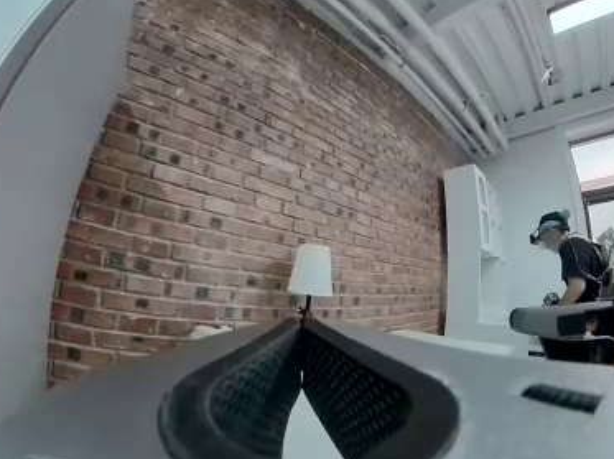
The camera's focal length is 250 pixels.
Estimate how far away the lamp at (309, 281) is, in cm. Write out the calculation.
Actual size ≈ 14.0 cm
Edge pixels: (290, 281), (331, 281)
Apparent size = 331 − 290 = 41 px
Distance from the camera = focal length × actual size ÷ apparent size = 250 × 14.0 ÷ 41 = 85.4 cm
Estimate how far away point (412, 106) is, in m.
1.840
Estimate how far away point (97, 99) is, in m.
0.455
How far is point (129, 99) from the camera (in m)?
0.688
